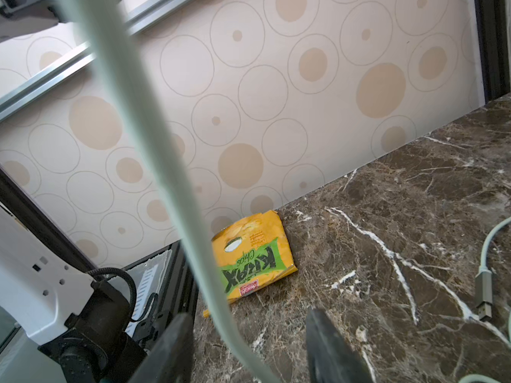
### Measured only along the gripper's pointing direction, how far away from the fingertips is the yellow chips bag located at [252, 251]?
11.5 in

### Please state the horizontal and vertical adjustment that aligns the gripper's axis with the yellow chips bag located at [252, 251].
right: 0.3 in, then down: 9.2 in

